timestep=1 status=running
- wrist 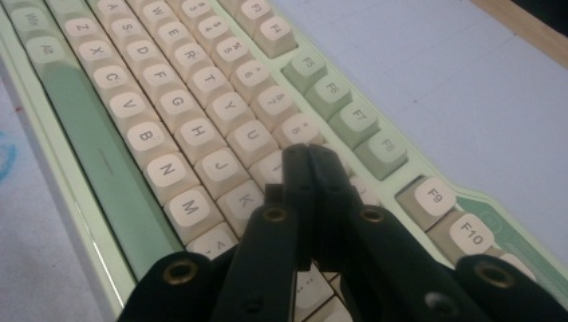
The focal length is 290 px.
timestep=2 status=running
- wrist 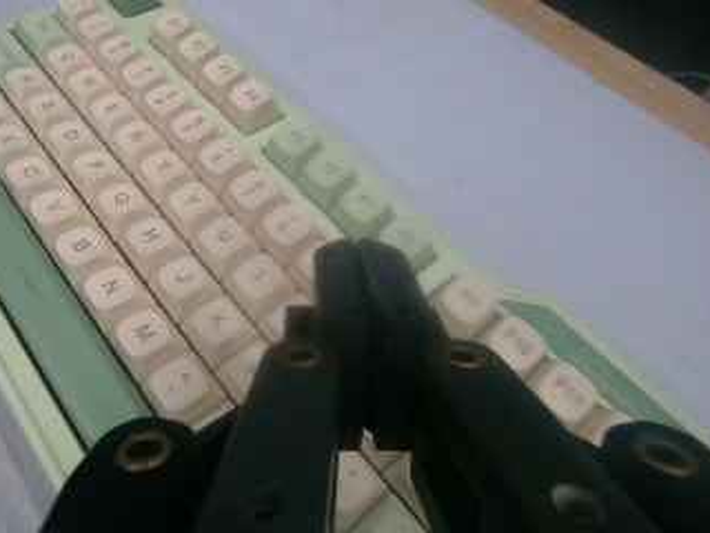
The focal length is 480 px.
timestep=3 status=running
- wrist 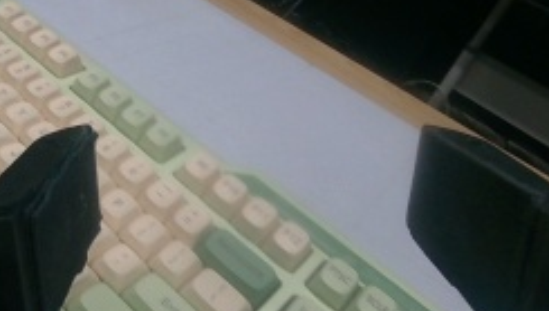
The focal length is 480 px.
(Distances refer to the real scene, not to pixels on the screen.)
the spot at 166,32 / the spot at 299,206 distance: 22.8 centimeters.
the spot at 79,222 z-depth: 8.2 centimeters.
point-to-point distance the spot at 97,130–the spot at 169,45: 17.2 centimeters.
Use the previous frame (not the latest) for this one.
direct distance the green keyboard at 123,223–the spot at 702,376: 22.9 centimeters.
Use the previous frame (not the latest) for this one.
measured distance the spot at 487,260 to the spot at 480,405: 15.7 centimeters.
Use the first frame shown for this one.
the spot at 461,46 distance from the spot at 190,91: 22.3 centimeters.
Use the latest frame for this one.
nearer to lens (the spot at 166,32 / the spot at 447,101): The spot at 166,32.
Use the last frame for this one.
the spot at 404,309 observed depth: 22.2 centimeters.
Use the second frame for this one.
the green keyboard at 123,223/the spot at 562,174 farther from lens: The spot at 562,174.
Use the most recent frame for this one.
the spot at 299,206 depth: 25.3 centimeters.
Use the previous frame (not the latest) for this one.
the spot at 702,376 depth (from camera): 20.5 centimeters.
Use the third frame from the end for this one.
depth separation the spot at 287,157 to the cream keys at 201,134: 3.1 centimeters.
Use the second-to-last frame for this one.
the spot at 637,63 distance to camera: 37.2 centimeters.
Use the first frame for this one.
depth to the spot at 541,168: 18.6 centimeters.
